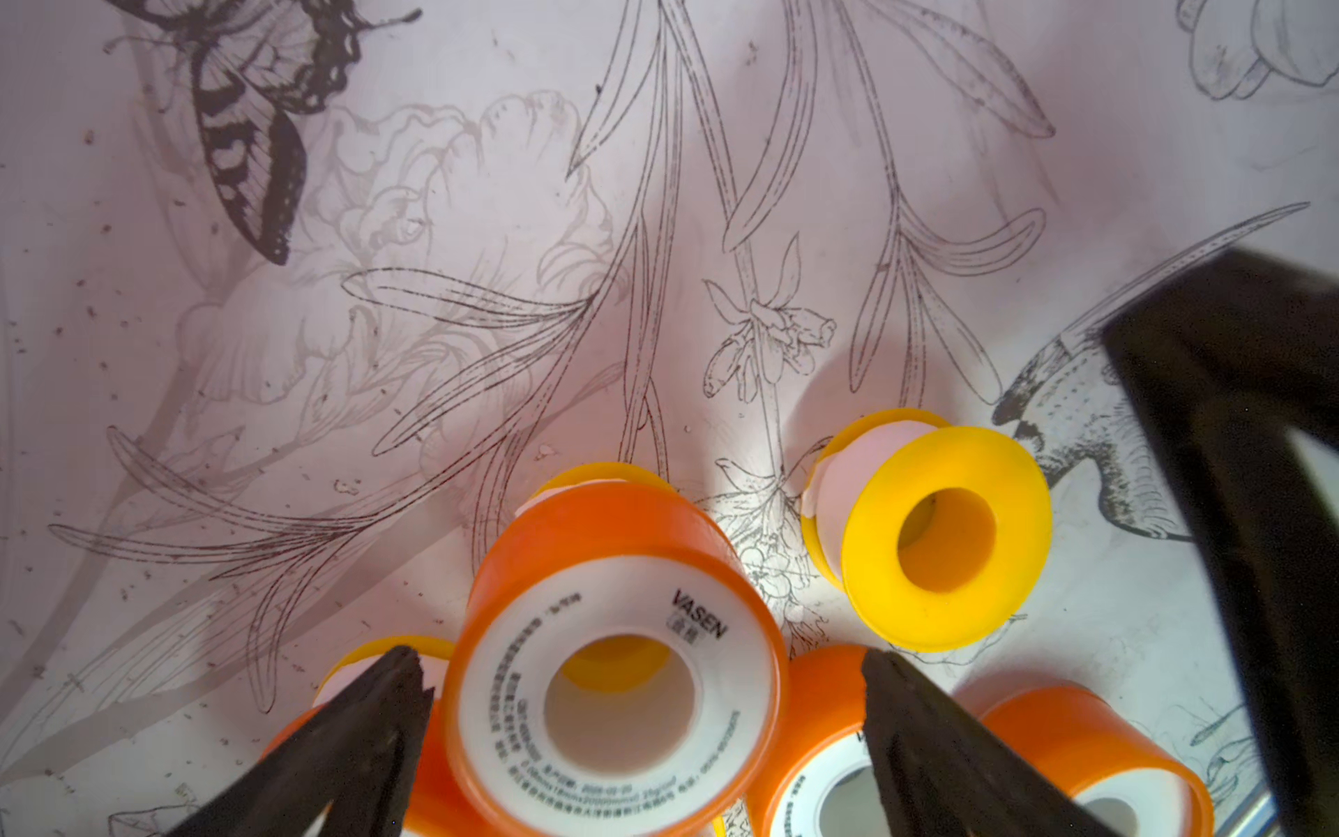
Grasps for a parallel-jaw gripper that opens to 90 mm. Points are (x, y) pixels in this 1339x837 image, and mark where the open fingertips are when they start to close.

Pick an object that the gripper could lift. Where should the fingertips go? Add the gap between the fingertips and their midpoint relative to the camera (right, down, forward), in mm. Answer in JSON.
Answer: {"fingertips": [[829, 630], [990, 392]], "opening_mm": 81, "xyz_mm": [77, 29, 140]}

